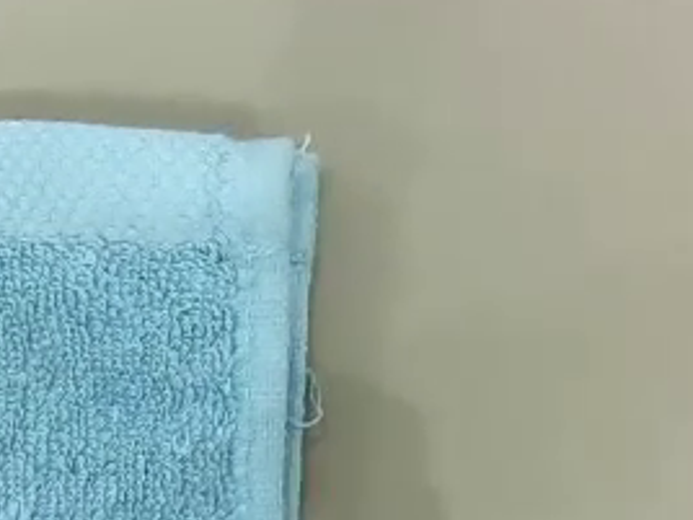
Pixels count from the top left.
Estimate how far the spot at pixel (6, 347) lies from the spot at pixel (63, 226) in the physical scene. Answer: 23 mm
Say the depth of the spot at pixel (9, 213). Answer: 146 mm
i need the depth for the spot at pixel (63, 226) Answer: 147 mm
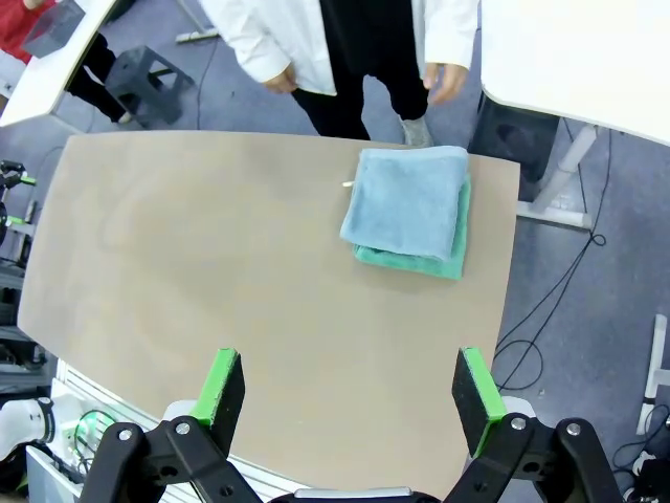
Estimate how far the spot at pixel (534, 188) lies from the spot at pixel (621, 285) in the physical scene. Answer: 555 mm
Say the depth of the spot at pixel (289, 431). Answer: 584 mm
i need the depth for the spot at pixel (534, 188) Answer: 1407 mm
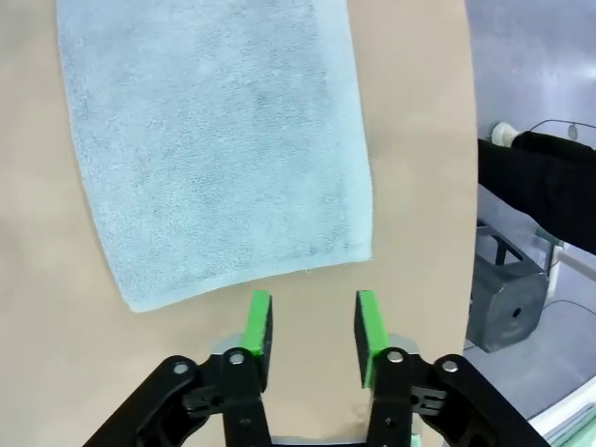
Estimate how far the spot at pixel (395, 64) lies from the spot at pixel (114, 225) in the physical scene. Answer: 207 mm
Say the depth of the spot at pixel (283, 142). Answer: 206 mm
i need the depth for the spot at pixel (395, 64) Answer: 203 mm
